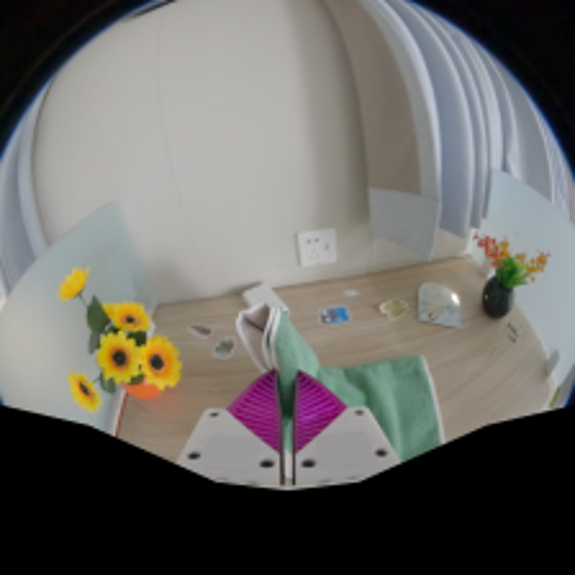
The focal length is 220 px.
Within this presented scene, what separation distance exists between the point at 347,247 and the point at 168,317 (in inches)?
19.17

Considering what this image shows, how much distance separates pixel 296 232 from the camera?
48.4cm

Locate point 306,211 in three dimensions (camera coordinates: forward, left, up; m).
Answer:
(0.459, -0.040, 0.159)

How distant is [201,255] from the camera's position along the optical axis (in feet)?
1.614

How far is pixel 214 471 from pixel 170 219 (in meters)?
0.488

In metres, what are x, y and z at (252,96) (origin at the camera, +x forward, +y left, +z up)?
(0.298, 0.065, 0.355)

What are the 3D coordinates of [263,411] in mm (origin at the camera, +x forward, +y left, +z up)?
(98, 12, -62)

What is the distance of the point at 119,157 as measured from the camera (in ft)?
1.024

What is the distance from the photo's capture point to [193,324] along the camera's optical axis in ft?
1.618

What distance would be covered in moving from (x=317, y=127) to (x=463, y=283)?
0.538 metres

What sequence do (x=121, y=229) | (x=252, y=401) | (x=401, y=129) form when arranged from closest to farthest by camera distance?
1. (x=252, y=401)
2. (x=401, y=129)
3. (x=121, y=229)

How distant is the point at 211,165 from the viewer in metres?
0.375

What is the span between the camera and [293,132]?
354 millimetres

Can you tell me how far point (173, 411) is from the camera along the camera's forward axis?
0.315m

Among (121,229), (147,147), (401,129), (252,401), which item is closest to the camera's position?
(252,401)

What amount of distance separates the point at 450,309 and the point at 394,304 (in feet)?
0.478

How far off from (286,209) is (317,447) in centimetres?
44.2

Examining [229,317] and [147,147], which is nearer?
[147,147]

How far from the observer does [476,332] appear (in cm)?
35.1

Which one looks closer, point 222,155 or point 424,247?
point 424,247

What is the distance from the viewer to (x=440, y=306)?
42.7 centimetres

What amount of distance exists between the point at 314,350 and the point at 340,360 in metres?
0.052

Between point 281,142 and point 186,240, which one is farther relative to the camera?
point 186,240
